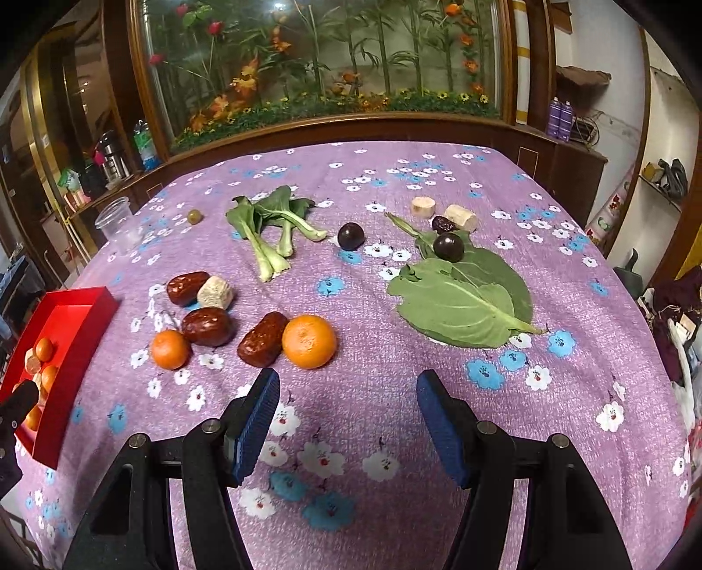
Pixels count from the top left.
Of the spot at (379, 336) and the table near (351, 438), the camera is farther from the spot at (379, 336).
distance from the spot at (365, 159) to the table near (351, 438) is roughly 0.466 m
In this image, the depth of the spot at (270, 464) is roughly 0.134 m.
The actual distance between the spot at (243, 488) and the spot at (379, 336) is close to 0.137 m.
